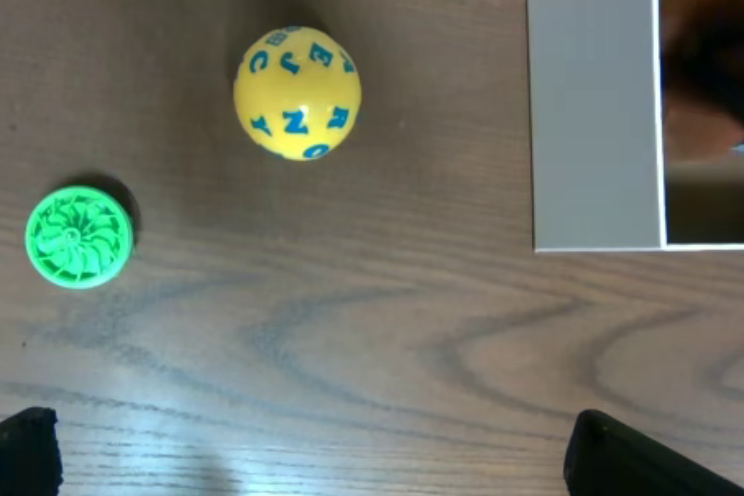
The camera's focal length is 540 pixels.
- the ball located at 296,86 separation from fingertips: 187 mm
- axial distance tip to the green disc located at 78,232: 172 mm
